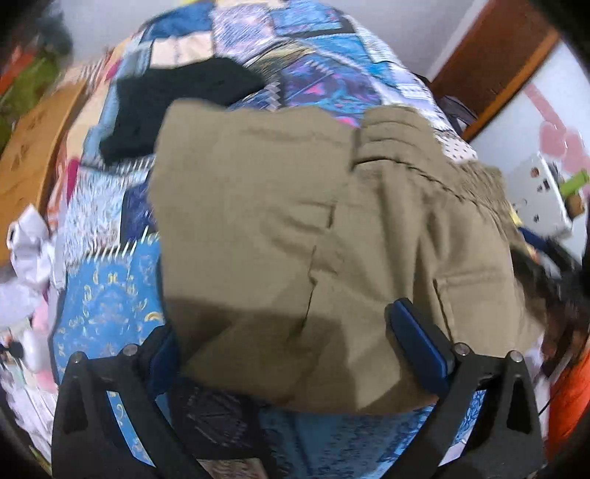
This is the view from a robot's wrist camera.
**Question:** The black garment at column 152, row 97 or the olive pants at column 295, row 228: which one is farther away from the camera?
**Answer:** The black garment

**Question:** How far does the olive pants at column 295, row 228 sit from the black garment at column 152, row 97?
**Answer:** 37.8 centimeters

**Question:** What's the camera depth reading for the patchwork quilt at column 107, row 306?
**Answer:** 15.0 centimeters

**Question:** Estimate how far from the lens the gathered waistband at column 398, row 136 is.
**Answer:** 13.0 centimeters

**Question:** How much distance separates the camera from the point at column 195, row 261?
**Answer:** 10.1 centimeters

